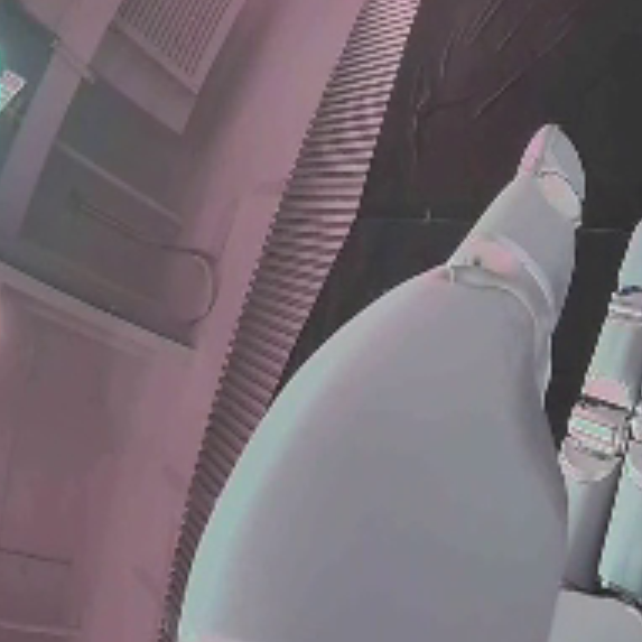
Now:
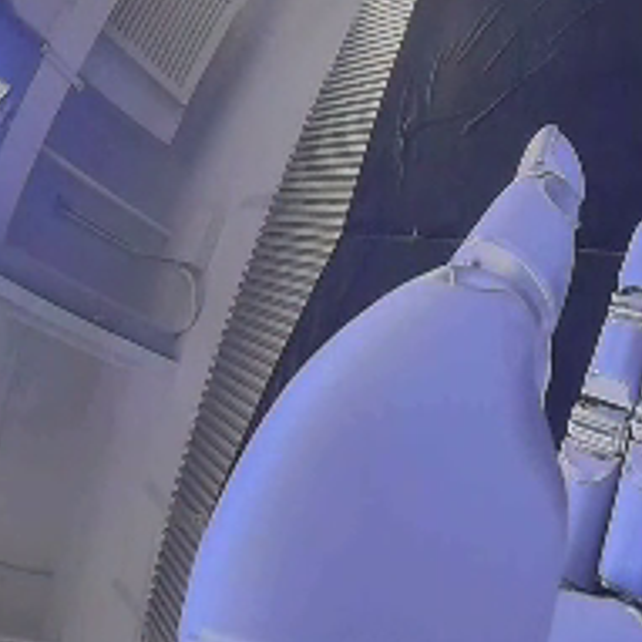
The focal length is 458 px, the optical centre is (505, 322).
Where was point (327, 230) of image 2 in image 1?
[342, 214]
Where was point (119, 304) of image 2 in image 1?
[135, 293]
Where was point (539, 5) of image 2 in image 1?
out of view
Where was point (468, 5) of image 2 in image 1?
out of view
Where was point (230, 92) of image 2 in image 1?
[241, 79]
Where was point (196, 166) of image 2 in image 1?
[209, 154]
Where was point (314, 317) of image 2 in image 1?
[329, 300]
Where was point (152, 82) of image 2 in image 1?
[163, 72]
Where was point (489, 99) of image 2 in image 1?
[501, 80]
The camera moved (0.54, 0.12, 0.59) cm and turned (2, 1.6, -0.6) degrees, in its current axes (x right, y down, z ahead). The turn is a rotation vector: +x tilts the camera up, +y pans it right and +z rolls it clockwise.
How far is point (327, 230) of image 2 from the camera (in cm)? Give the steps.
Match in image 1: (342, 214)
Lens distortion: too large to triangulate
Estimated depth ≈ 123.3 cm
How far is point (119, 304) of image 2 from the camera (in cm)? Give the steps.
Match in image 1: (135, 293)
Lens distortion: too large to triangulate
Estimated depth ≈ 129.9 cm
